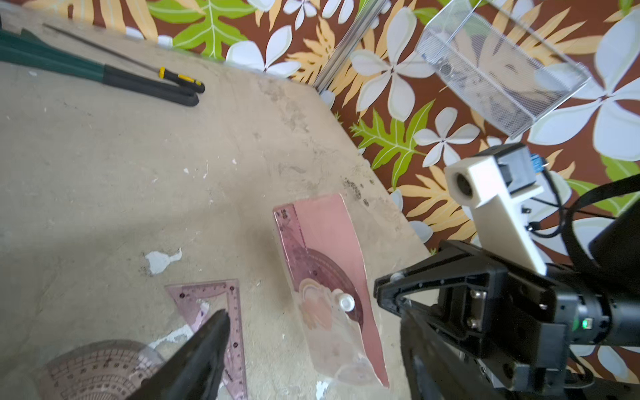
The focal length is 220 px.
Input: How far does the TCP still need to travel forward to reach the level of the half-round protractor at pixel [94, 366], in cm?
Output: 2.8 centimeters
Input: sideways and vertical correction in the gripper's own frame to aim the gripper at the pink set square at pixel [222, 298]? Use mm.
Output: left: 99 millimeters; down: 103 millimeters
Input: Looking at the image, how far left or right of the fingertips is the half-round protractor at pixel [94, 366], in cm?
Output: left: 15.8 centimeters
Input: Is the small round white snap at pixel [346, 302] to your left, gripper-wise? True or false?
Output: false
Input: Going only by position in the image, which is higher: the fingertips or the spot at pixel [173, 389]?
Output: the fingertips
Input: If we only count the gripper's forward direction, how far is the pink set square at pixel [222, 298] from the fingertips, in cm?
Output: 10.0 centimeters
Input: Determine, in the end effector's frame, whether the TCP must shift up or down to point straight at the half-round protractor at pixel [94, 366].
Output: down
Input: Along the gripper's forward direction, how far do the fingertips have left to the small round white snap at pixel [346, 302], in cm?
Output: 5.4 centimeters
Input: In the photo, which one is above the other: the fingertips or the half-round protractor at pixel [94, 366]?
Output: the fingertips
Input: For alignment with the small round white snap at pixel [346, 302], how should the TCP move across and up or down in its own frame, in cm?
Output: right: 2.1 centimeters; down: 5.4 centimeters
